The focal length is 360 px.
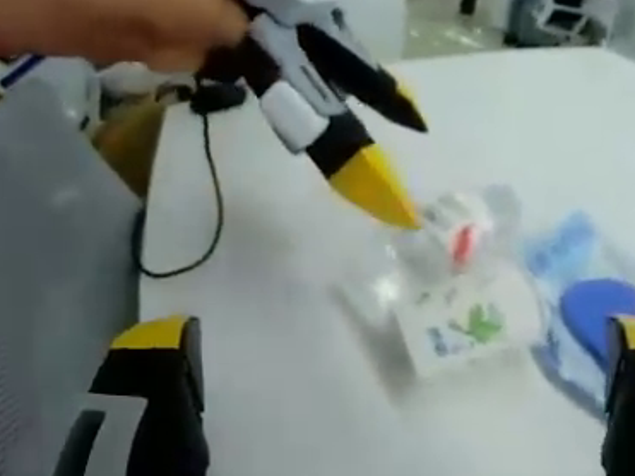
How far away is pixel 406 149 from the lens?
1.361 ft

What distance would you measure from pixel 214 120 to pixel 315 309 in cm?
37.0

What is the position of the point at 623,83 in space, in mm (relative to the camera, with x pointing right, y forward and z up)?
(664, 531, 317)

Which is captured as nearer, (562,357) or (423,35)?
(562,357)

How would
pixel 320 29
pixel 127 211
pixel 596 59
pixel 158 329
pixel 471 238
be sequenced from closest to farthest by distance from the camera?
pixel 158 329, pixel 320 29, pixel 471 238, pixel 127 211, pixel 596 59

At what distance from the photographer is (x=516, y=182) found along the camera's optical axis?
34.7 centimetres

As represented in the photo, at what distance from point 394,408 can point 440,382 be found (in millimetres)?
35

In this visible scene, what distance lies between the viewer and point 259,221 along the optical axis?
35.1 centimetres

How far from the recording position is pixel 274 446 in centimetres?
20.2

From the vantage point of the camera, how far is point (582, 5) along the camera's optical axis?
1757mm

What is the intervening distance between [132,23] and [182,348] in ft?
0.579

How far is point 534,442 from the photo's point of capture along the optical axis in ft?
0.563

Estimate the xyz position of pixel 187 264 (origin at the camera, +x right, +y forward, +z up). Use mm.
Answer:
(-120, 319, -28)

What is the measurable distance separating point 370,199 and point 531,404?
17.2 centimetres

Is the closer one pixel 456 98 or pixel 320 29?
pixel 320 29

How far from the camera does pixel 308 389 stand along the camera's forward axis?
9.01 inches

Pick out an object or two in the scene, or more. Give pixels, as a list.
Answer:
- clear packets (449, 281)

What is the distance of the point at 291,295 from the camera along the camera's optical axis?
28.7 centimetres
